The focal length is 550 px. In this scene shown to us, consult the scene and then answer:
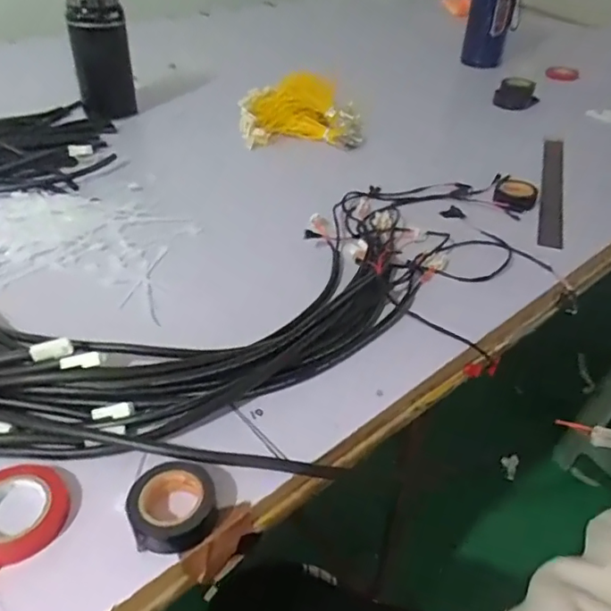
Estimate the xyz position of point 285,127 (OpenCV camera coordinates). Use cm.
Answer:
(-3.0, -26.3, 80.9)

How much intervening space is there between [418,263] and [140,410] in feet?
0.974

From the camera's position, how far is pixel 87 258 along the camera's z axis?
540 millimetres

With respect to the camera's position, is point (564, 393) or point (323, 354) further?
point (564, 393)

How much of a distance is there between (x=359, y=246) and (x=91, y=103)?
1.705 feet

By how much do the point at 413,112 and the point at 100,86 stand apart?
0.643 metres

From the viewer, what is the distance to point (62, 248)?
55.1 cm

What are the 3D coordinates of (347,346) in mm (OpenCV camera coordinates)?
(33, 33, 441)

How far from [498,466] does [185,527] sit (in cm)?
111.4

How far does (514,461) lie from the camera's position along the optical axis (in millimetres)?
1270

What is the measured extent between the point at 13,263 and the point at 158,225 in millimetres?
149

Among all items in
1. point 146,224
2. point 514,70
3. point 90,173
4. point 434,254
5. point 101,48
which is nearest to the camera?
point 434,254

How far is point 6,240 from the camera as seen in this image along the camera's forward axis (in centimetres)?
55.7

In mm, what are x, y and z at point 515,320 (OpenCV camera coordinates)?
(189, 13, 492)

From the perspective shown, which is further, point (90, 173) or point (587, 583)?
point (90, 173)

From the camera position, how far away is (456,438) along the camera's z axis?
1.291 meters

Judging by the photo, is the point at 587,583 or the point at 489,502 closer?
the point at 587,583

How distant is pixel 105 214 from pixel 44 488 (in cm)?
33.5

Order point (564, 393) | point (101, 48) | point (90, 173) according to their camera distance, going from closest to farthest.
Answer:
1. point (90, 173)
2. point (101, 48)
3. point (564, 393)

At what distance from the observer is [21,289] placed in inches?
20.28

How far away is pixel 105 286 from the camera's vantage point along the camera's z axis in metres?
0.514

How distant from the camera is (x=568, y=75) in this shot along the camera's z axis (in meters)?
1.011

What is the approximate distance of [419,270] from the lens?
0.517 metres
